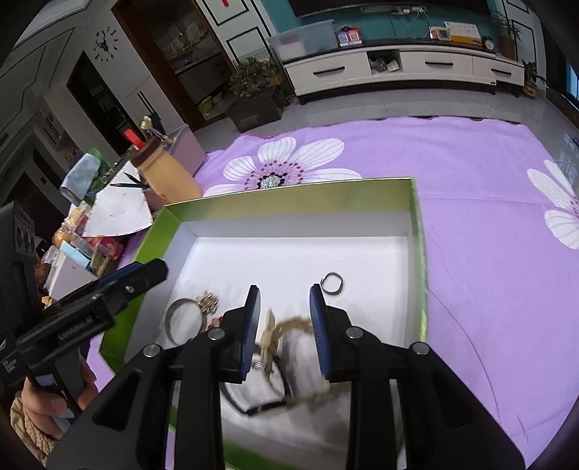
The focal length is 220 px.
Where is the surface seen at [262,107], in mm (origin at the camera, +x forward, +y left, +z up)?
(1461, 175, 954)

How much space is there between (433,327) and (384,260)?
76 millimetres

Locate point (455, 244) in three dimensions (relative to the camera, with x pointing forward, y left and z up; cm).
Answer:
(16.5, -15.8, -0.9)

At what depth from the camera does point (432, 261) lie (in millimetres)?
167

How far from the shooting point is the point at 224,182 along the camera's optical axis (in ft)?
1.224

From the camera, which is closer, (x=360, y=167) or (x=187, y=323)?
(x=187, y=323)

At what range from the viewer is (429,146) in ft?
0.808

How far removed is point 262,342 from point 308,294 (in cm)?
6.7

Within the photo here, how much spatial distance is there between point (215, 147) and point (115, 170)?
1.420 metres

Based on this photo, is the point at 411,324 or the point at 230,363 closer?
the point at 230,363

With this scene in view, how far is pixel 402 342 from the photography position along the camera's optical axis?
5.49 inches

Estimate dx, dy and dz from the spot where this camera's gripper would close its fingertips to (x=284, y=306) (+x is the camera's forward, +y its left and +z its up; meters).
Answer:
(0.068, 0.002, -0.029)

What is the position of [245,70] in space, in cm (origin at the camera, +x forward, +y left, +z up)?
(141.8, 33.0, 133.3)

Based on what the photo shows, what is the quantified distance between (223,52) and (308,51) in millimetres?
858

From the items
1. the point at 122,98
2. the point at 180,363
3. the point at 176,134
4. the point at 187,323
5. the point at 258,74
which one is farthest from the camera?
the point at 122,98

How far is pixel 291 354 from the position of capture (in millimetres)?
168

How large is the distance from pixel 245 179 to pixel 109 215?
0.997ft

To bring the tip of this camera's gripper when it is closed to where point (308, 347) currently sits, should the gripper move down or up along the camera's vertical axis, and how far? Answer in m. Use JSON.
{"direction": "down", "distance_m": 0.056}

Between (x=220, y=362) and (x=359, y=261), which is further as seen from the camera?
(x=359, y=261)

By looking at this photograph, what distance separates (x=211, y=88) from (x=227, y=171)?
10.854ft

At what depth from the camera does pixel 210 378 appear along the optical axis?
5.5 centimetres

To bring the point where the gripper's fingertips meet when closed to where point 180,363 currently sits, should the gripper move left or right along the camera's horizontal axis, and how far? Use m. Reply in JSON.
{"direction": "left", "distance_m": 0.039}

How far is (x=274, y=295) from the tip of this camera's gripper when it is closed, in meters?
0.083

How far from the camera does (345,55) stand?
111.5 cm

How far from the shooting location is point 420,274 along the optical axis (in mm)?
103

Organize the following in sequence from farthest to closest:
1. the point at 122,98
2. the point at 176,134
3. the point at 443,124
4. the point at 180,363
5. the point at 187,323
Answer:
the point at 122,98
the point at 176,134
the point at 443,124
the point at 187,323
the point at 180,363

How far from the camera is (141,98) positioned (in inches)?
75.19
